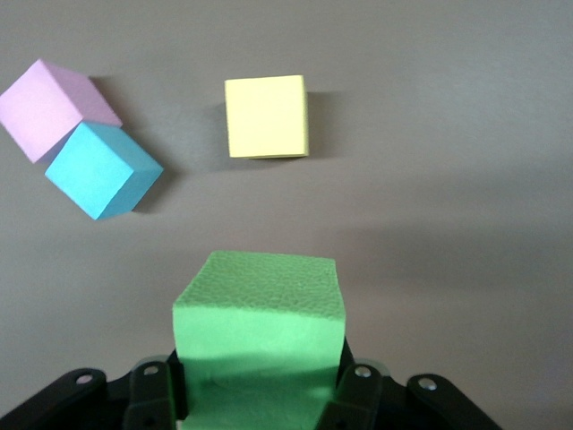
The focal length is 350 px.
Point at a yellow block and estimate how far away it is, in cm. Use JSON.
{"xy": [265, 116], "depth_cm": 26.9}
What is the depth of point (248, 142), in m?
0.274
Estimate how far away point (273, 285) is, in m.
0.139
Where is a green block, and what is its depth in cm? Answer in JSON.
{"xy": [260, 326], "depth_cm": 11.8}
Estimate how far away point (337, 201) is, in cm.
33.9
